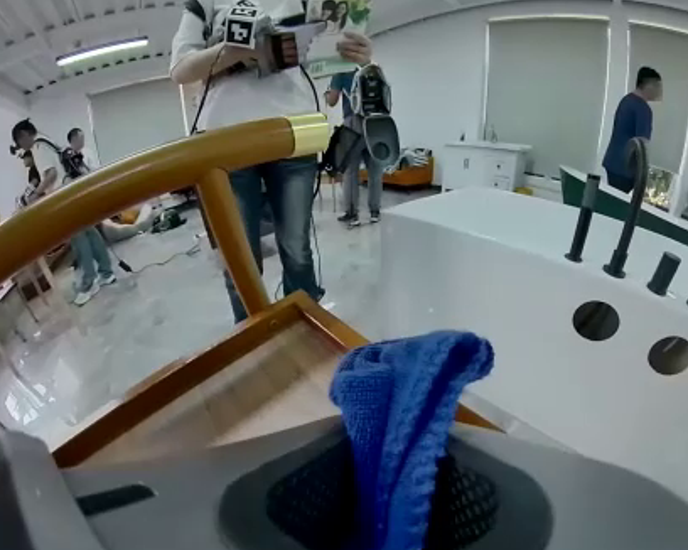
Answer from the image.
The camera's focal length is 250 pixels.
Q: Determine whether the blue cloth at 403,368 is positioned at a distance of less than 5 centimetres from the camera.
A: no
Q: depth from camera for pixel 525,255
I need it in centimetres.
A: 50.6 centimetres
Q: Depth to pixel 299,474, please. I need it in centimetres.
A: 6.3 centimetres
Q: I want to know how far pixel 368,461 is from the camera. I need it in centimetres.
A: 7.3 centimetres
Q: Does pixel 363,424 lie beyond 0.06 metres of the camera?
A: yes
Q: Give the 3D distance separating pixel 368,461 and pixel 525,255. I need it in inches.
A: 24.0 inches
